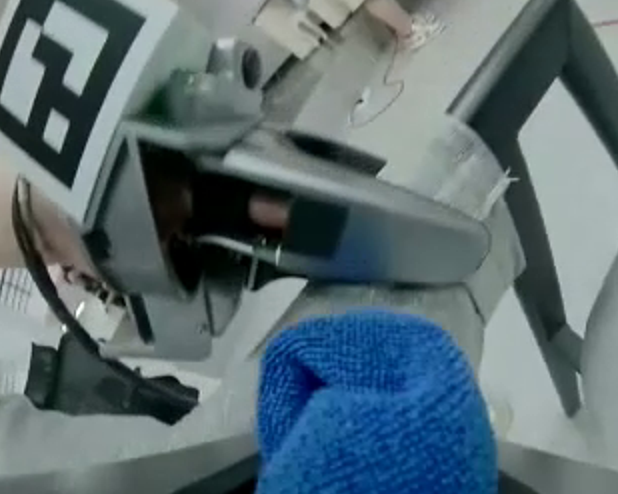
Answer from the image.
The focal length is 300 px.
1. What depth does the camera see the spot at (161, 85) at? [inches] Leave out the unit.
3.4
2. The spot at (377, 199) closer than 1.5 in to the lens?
Nope.
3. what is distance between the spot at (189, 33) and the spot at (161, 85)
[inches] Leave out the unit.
0.8
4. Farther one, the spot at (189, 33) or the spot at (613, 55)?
spot at (613, 55)
